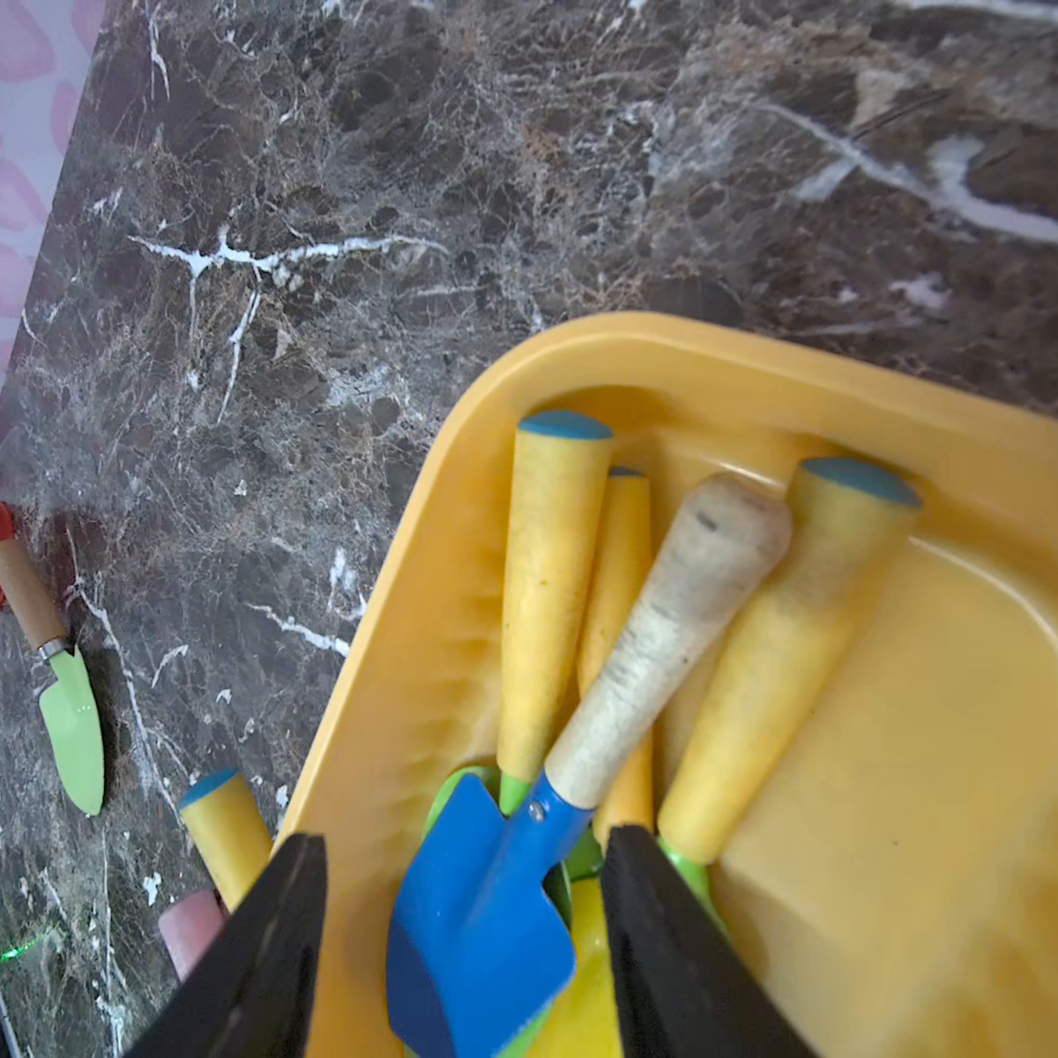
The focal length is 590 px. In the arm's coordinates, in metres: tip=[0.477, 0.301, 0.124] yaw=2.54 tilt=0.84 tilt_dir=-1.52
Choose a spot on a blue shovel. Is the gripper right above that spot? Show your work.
Blue shovel: at (480, 967)
Where the gripper would land: (610, 783)
Error right in the picture ≈ -0.049 m
Error up in the picture ≈ -0.059 m
Picture right, in the arm's axes = (cos(yaw), sin(yaw)) = (cos(2.54), sin(2.54)) = (-0.824, 0.566)
Picture up, in the arm's axes = (-sin(yaw), cos(yaw)) = (-0.566, -0.824)
Move = error right × picture right + error up × picture up = -0.049 × (-0.824, 0.566) + (-0.059) × (-0.566, -0.824) = (0.074, 0.021) m
New position = tip + move = (0.477, 0.301) + (0.074, 0.021) = (0.551, 0.322) m
Distance to move = √(0.074² + 0.021²) = 0.077 m
Lined up (within 0.02 m)? 0.077 ≥ 0.02, so no
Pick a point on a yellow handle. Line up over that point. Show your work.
Yellow handle: at (850, 501)
Where the gripper would land: (610, 783)
Error right in the picture ≈ 0.057 m
Error up in the picture ≈ 0.062 m
Picture right, in the arm's axes = (cos(yaw), sin(yaw)) = (cos(2.54), sin(2.54)) = (-0.824, 0.566)
Picture up, in the arm's axes = (-sin(yaw), cos(yaw)) = (-0.566, -0.824)
Move = error right × picture right + error up × picture up = 0.057 × (-0.824, 0.566) + 0.062 × (-0.566, -0.824) = (-0.082, -0.019) m
New position = tip + move = (0.477, 0.301) + (-0.082, -0.019) = (0.395, 0.282) m
Distance to move = √((-0.082)² + (-0.019)²) = 0.084 m
Lined up already (within 0.02 m)? 0.084 ≥ 0.02, so no
